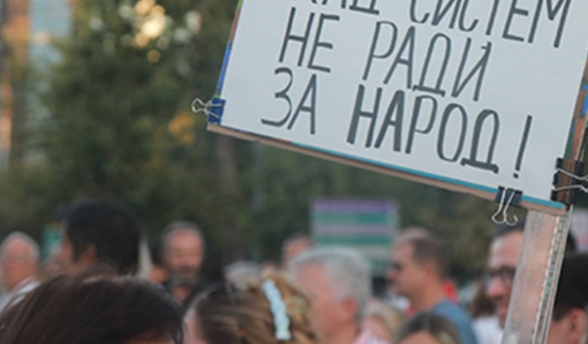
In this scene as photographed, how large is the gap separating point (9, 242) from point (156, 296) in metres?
8.14

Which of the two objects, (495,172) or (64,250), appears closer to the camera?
(495,172)

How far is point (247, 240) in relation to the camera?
127 feet

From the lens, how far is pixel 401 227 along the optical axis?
41.2m

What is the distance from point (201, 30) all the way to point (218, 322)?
24.4 metres

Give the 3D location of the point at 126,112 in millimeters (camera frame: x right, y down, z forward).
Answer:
(-3594, -1273, 30460)

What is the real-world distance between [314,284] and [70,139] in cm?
2571

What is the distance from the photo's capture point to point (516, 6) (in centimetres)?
300

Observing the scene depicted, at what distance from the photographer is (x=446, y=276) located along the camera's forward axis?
834cm

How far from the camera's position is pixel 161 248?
10.3m

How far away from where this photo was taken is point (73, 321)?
9.44ft

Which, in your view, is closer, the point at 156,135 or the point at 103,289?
the point at 103,289

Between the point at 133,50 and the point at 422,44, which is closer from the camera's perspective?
the point at 422,44

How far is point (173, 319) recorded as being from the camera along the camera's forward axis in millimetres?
3046

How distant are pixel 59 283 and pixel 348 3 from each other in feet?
2.90

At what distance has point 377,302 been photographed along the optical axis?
10283mm

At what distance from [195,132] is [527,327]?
37.4 meters

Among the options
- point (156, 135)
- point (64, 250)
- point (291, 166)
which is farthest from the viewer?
point (291, 166)

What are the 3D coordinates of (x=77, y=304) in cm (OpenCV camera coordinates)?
(-44, 27, 291)

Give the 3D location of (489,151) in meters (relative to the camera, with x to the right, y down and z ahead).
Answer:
(0.41, -0.04, 2.94)

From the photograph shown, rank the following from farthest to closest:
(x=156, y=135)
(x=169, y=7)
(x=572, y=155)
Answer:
(x=156, y=135)
(x=169, y=7)
(x=572, y=155)

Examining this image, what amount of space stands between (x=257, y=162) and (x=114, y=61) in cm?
1210

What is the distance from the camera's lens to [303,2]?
3207 millimetres
